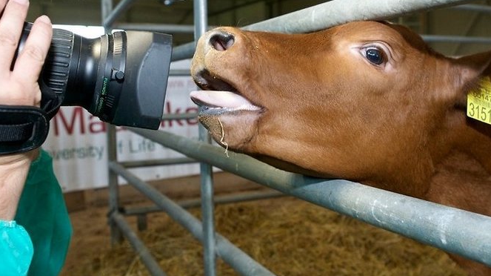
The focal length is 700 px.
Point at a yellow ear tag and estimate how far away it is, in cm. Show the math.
Location: (483, 103)
Edges: (481, 79), (486, 123)
Size in the image = sqrt((486 - 481)^2 + (123 - 79)^2) = 44 px
Physical size ≈ 7.5 cm
Distance = focal length * physical size / size in the image = 700 * 7.5 / 44 = 119.3 cm
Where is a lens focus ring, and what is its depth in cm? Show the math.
Location: (58, 61)
Edges: (54, 90), (64, 30)
Size in the image = sqrt((64 - 54)^2 + (90 - 30)^2) = 61 px
Physical size ≈ 8.0 cm
Distance = focal length * physical size / size in the image = 700 * 8.0 / 61 = 91.8 cm
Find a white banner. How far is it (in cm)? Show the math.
Location: (90, 142)
Edges: (53, 160), (195, 120)
Size in the image = sqrt((195 - 53)^2 + (160 - 120)^2) = 148 px
Physical size ≈ 70.6 cm
Distance = focal length * physical size / size in the image = 700 * 70.6 / 148 = 333.9 cm
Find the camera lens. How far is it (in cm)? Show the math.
Location: (109, 73)
Edges: (18, 50), (164, 87)
Size in the image = sqrt((164 - 18)^2 + (87 - 50)^2) = 151 px
Physical size ≈ 20.4 cm
Distance = focal length * physical size / size in the image = 700 * 20.4 / 151 = 94.6 cm
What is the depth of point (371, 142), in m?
1.10
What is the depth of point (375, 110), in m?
1.11
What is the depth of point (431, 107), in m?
1.18
